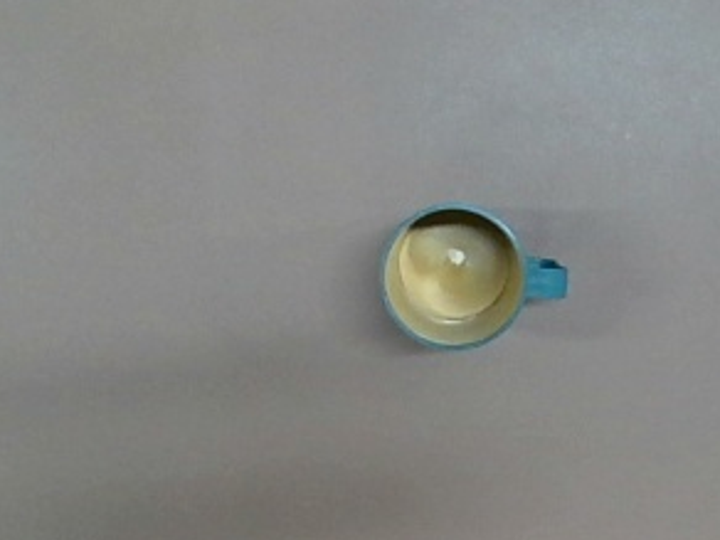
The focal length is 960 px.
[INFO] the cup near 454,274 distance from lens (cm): 62.0
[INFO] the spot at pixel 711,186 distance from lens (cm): 59.7
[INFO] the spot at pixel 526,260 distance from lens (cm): 57.8
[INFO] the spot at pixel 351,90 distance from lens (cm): 62.2
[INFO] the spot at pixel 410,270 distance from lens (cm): 62.2
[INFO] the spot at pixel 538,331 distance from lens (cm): 62.0
